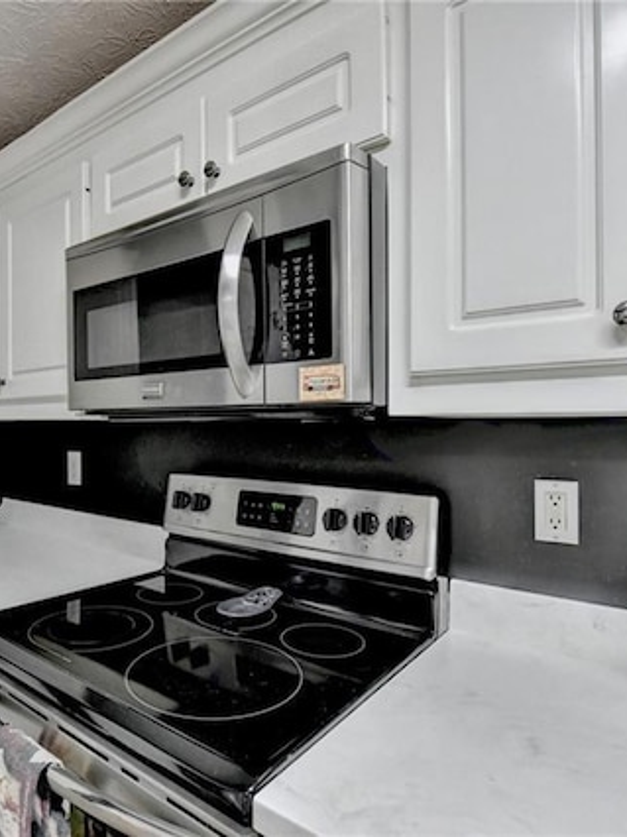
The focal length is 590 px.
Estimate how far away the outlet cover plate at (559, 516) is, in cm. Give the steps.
Endpoints: (556, 479), (556, 544)
Actual span ≈ 11.4 cm
Span in pixels = 544 − 479 = 65 px
Distance from the camera = focal length × actual span ÷ span in pixels = 590 × 11.4 ÷ 65 = 103.5 cm
